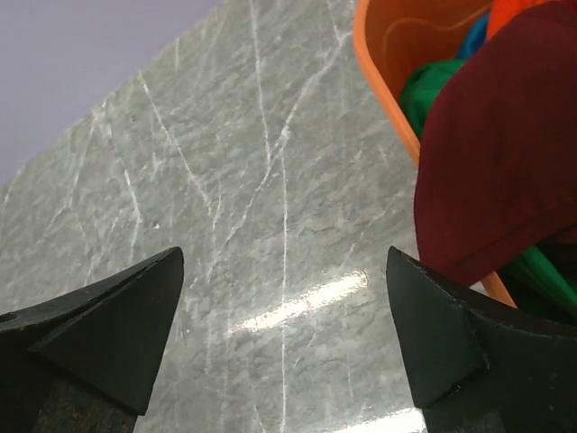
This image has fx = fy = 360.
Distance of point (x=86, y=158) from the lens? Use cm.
Approx. 62.4 centimetres.

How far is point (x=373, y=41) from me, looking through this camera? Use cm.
Approx. 24.8 centimetres.

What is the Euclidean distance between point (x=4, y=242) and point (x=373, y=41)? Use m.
Approx. 0.785 metres.

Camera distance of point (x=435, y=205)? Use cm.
Approx. 18.8 centimetres.

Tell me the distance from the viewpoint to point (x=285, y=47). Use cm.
Approx. 47.7 centimetres.

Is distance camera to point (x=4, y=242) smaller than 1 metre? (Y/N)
Y.

